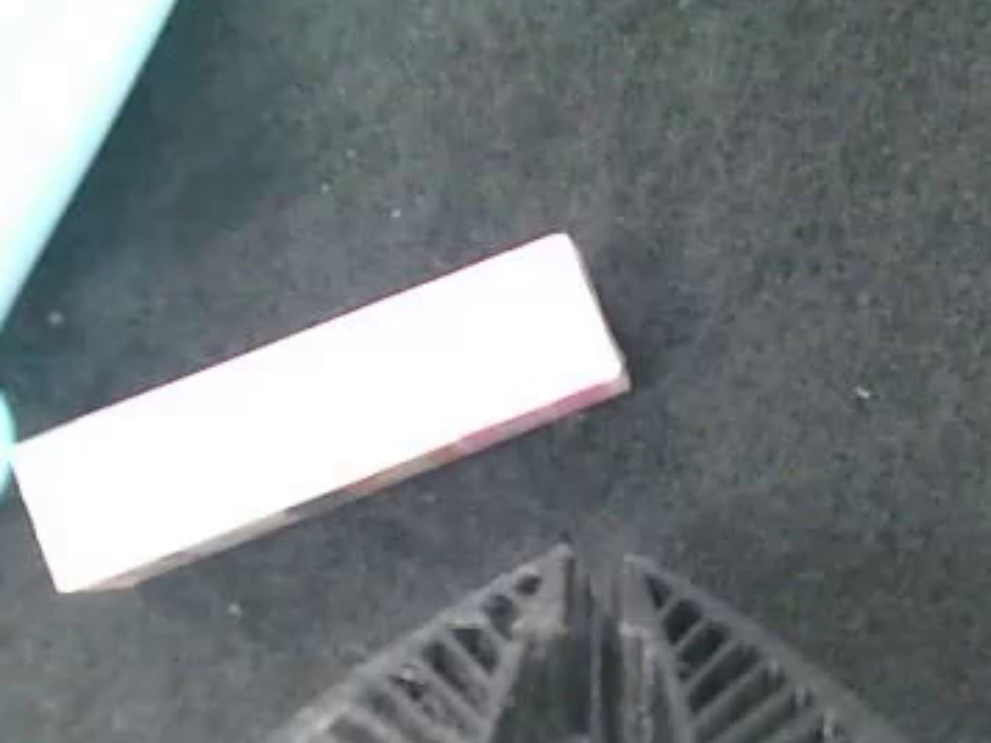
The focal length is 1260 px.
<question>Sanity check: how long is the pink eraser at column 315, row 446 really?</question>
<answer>Around 77 mm.</answer>
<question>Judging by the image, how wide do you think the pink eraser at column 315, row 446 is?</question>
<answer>Around 21 mm.</answer>
